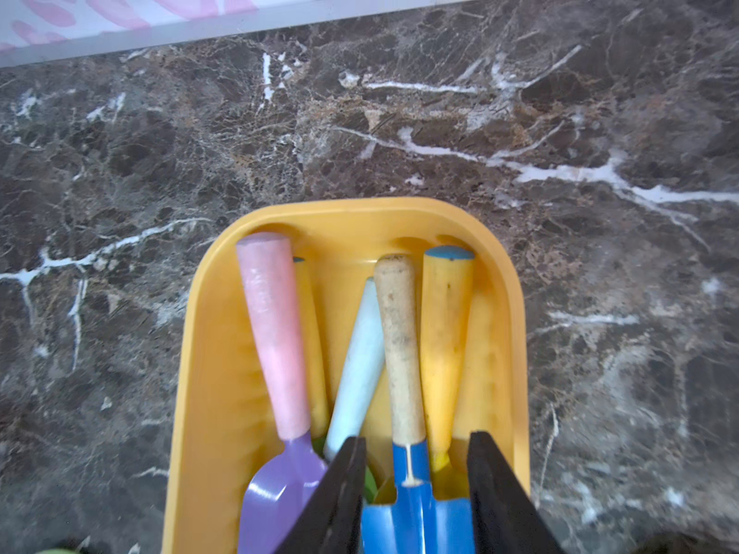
<question>Determine the left-right offset of the purple shovel located at (x=278, y=494) from the fingertips. (Unit: inches)</question>
<answer>3.0 in to the left</answer>
<question>What is the distance that the fingertips are from the storage box located at (x=211, y=345)? (Unit: inches)</question>
<answer>approx. 5.0 in</answer>
<question>Fingertips to the blue shovel located at (x=411, y=473): how far? (Unit: inches)</question>
<answer>approx. 2.7 in</answer>
<question>From the tips of the fingers, how far forward along the approach axis is the purple shovel located at (x=278, y=494)? (Unit: inches)</question>
<answer>approx. 1.7 in</answer>
<question>In the wrist camera's image, what's the vertical gap between the purple shovel located at (x=278, y=494) and the gripper's pointing direction? (Unit: inches)</question>
<answer>3.6 in down</answer>
